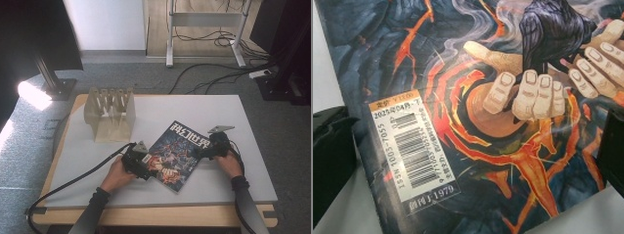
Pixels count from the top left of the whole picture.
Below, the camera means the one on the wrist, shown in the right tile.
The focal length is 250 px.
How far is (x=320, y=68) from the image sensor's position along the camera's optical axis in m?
0.123

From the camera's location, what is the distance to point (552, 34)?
0.400 ft

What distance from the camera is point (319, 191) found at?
68 mm

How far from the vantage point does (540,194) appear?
9.1 cm

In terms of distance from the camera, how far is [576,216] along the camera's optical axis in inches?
4.05

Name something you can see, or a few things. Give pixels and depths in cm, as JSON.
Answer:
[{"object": "magazine", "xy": [476, 84], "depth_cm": 10.4}]

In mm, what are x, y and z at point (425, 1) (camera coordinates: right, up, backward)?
(-22, 58, -123)

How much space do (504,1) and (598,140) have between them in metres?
0.083

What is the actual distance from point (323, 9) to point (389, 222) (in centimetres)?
10.3

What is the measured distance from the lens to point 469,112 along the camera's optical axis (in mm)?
99

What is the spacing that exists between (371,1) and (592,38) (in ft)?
0.367

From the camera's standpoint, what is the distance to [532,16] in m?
0.126

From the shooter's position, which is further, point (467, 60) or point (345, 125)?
point (467, 60)

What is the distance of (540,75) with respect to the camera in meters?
0.109

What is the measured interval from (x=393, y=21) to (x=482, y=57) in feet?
0.147

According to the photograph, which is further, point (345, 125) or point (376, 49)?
point (376, 49)

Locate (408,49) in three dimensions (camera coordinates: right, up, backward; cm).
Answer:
(-2.6, 2.9, -10.6)

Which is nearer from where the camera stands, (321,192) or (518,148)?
(321,192)
